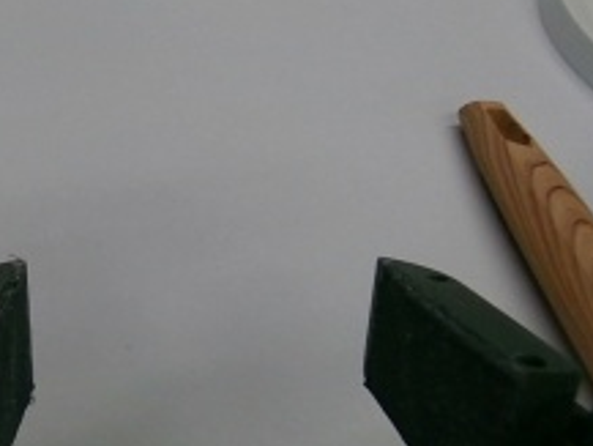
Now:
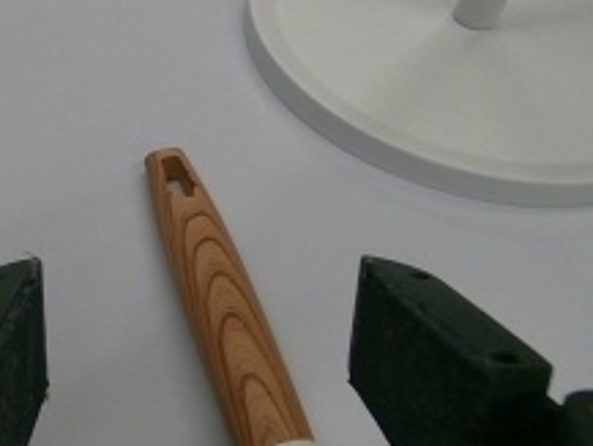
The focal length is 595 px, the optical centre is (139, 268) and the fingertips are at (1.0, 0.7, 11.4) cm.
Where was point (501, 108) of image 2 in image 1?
out of view
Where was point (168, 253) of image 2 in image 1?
[497, 199]
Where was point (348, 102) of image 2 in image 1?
out of view
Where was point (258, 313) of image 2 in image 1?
out of view
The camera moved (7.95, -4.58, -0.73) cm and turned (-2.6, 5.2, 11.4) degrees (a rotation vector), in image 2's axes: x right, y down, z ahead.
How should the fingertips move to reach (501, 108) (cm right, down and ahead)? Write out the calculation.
In image 1: out of view, so can't triangulate
Estimated depth ≈ 24.4 cm
Right of the camera ≈ 15.0 cm
Down from the camera ≈ -6.7 cm
From the fingertips = (right, down, depth) - fingertips = (15.0, -6.7, 24.4) - (1.0, 0.7, 11.4) = (14.0, -7.4, 13.0) cm
If I closed now, would that point be between the fingertips? no
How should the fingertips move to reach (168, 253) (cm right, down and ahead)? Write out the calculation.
In image 1: (497, 199)
Lens distortion: small
Corrected for the turn = (497, 199) rotated by (2.6, -5.2, -11.4) degrees = (408, 114)
Shift in x = 408 - 168 = 240 px
Pixels from centre = 408 - 139 = 269 px
Depth = (focal length · move right - pixels from centre · move ahead) / shift = (595 · 7.95 - 269 · (-0.73)) / 240 = (4730.25 - (-196.37)) / 240 = 4926.62 / 240 = 20.5 cm
Right of the camera = (x - centre x) · depth / focal length = (168 - 139) · 20.5 / 595 = 1.0 cm
Down from the camera = (y - centre y) · depth / focal length = (253 - 268) · 20.5 / 595 = -0.5 cm
From the fingertips = (right, down, depth) - fingertips = (1.0, -0.5, 20.5) - (1.0, 0.7, 11.4) = (0.0, -1.2, 9.1) cm
If I closed now, would that point be between the fingertips? no
